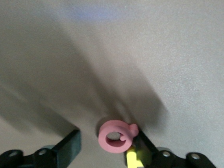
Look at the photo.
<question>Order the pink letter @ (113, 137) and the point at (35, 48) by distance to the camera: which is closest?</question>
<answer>the point at (35, 48)</answer>
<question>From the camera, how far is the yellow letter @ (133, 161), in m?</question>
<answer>approximately 0.145 m</answer>
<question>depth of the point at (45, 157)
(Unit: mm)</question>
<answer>approximately 104 mm</answer>
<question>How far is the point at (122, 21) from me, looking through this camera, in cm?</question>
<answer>approximately 10.9 cm</answer>
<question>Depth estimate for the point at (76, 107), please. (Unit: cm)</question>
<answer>approximately 13.7 cm</answer>
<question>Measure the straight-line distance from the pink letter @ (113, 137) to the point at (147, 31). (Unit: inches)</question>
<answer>approximately 4.0 in</answer>
